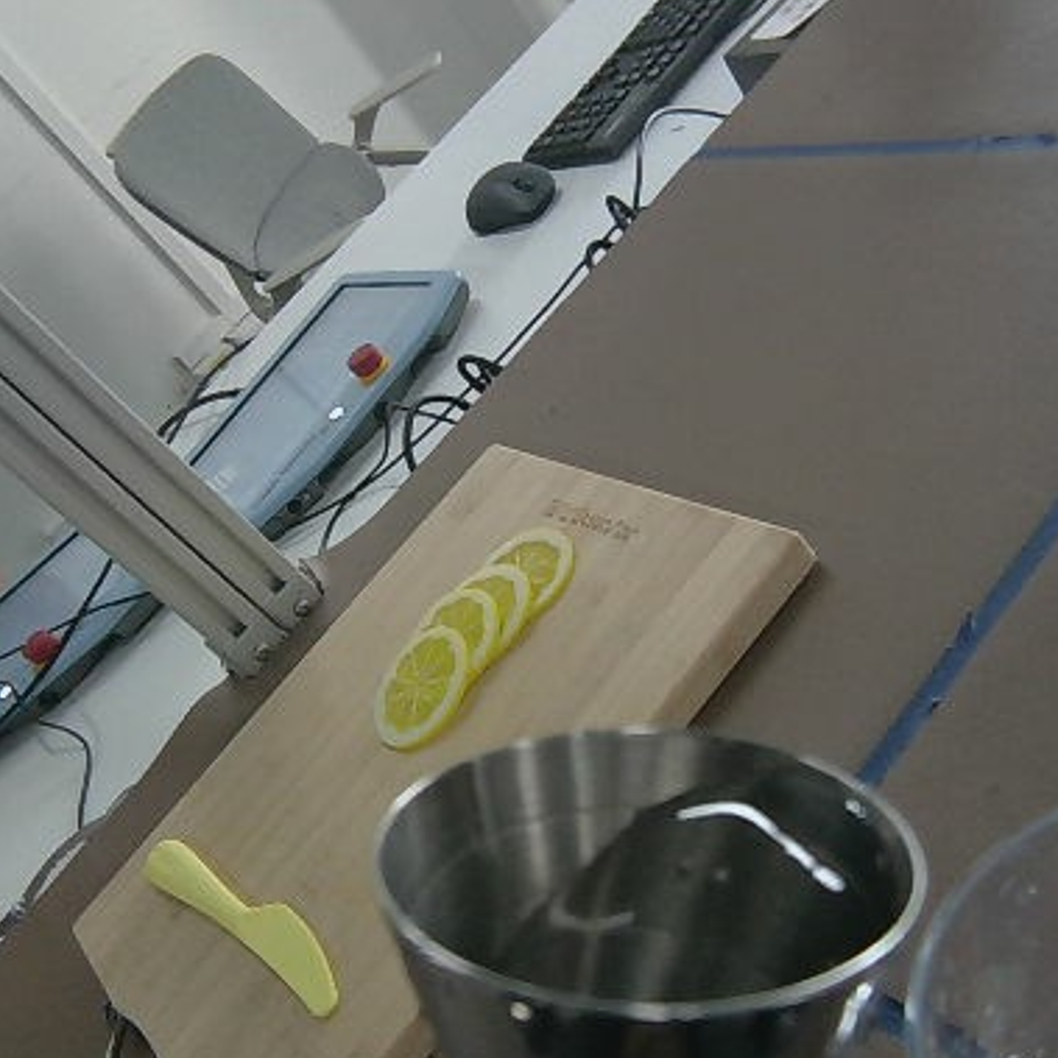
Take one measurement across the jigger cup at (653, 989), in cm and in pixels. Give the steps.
True size ~ 5.7 cm
Endpoints: (417, 989), (869, 989)
Size in the image = 869 - 417 = 452 px
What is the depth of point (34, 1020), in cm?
63.7
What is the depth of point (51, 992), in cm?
64.3
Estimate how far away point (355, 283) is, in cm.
125.1
